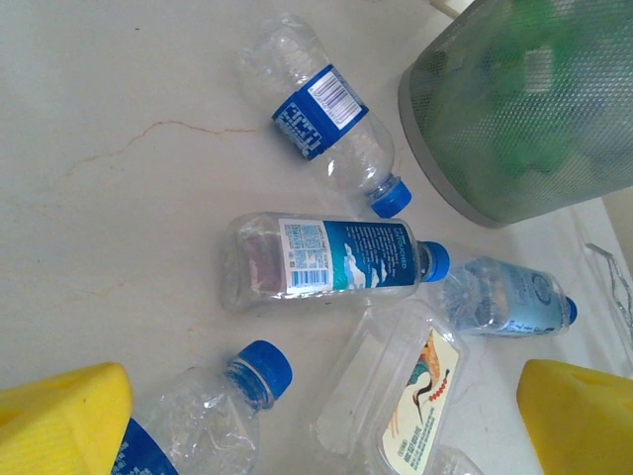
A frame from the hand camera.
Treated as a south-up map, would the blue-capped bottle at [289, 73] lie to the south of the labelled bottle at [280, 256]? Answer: yes
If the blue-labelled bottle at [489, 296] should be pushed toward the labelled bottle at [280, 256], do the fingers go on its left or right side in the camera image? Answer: right
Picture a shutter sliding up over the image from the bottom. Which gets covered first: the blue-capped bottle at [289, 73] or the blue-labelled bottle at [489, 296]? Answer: the blue-labelled bottle
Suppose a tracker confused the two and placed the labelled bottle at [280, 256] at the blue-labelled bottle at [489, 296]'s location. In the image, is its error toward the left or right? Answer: right
